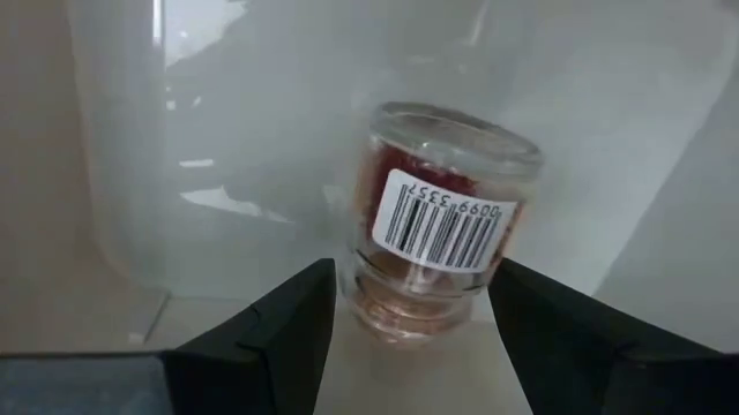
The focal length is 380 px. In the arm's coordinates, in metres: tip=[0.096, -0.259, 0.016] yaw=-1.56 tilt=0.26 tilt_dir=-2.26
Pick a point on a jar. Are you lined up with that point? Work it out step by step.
Jar: at (441, 235)
Spot straight below the gripper: (407, 276)
Offset right in the image ≈ 0.003 m
Offset up in the image ≈ 0.023 m
Image right, in the arm's axes = (cos(yaw), sin(yaw)) = (cos(-1.56), sin(-1.56)) = (0.011, -1.000)
Image up, in the arm's axes = (-sin(yaw), cos(yaw)) = (1.000, 0.011)
Move = offset right * image right + offset up * image up = 0.003 * (0.011, -1.000) + 0.023 * (1.000, 0.011) = (0.023, -0.003) m
Goal = tip + move = (0.096, -0.259) + (0.023, -0.003) = (0.119, -0.262) m
Distance to move = sqrt(0.023^2 + (-0.003)^2) = 0.023 m
Lined up (within 0.02 m)? 0.023 >= 0.02, so no
